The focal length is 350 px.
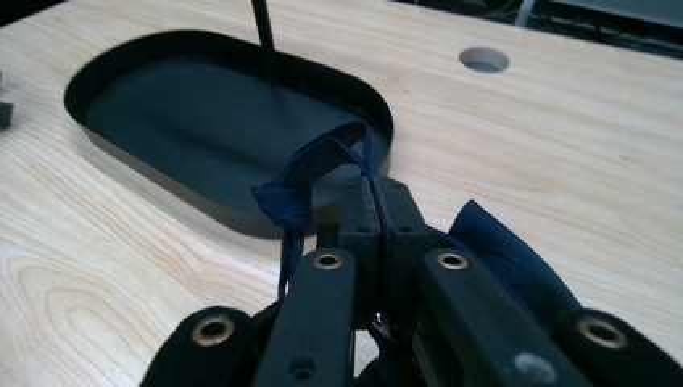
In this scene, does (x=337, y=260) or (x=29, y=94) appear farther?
(x=29, y=94)

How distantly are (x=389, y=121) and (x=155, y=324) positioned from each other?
7.71 inches

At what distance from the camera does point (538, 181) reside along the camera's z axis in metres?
0.250

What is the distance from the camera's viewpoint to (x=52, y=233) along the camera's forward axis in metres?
0.237

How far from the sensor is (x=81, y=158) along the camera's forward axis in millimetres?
284

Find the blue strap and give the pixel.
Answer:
[308, 179]

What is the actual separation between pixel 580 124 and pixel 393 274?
0.951ft

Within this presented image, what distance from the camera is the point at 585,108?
11.81 inches

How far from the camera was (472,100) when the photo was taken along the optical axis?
1.022ft

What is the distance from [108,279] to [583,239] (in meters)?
0.296

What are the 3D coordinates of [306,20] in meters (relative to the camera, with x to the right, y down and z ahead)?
(-0.041, -0.210, 0.423)

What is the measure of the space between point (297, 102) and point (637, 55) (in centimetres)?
34.4

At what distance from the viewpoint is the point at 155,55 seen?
0.362 meters

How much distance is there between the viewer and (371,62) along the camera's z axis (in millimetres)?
359

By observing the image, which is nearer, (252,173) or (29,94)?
(252,173)

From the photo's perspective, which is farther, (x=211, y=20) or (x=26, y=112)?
(x=211, y=20)

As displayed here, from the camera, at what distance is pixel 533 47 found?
36.6cm

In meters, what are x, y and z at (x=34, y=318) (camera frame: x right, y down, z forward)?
(-0.176, 0.072, 0.200)
